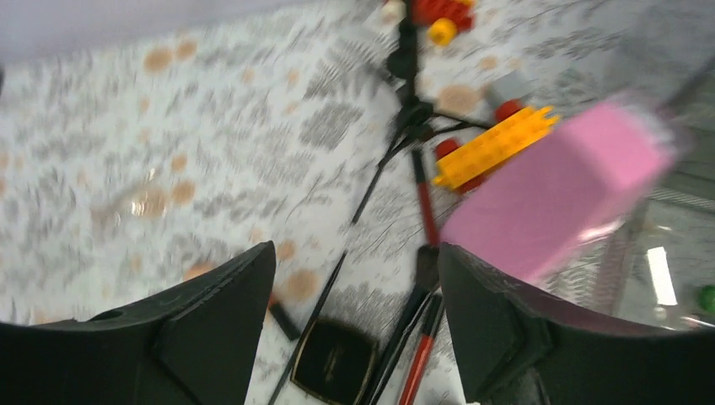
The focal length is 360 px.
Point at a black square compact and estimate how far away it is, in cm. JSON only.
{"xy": [335, 350], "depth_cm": 31.2}
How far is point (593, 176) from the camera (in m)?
0.15
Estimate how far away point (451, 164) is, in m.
0.34
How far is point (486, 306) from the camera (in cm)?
9.2
